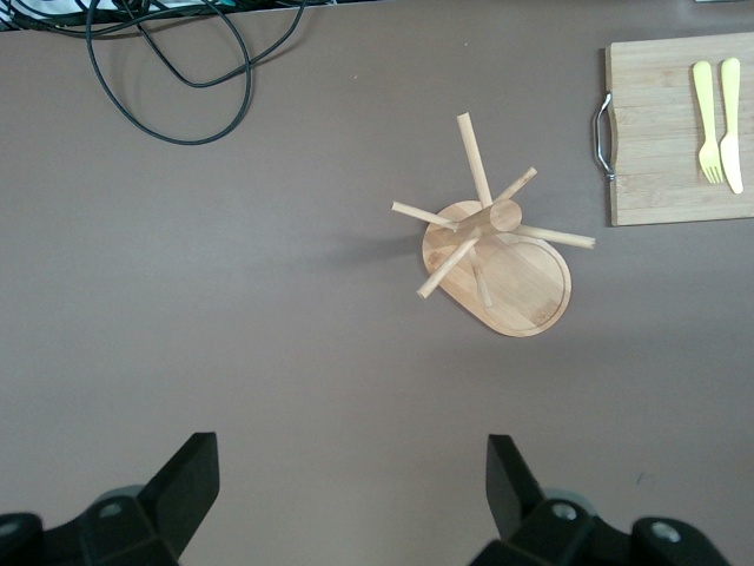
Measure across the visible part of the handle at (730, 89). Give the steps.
Physical size ≈ 9.4 cm
Opposite edges: (730, 58), (730, 133)
Size in the image = 133 - 58 = 75 px
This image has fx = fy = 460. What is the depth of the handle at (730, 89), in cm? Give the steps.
Depth = focal length · physical size / size in the image = 460 · 9.4 / 75 = 57.7 cm
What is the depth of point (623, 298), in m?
0.628
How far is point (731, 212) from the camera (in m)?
0.604
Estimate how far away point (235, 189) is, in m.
0.628
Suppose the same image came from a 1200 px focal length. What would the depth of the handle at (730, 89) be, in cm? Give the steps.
Depth = focal length · physical size / size in the image = 1200 · 9.4 / 75 = 150.4 cm
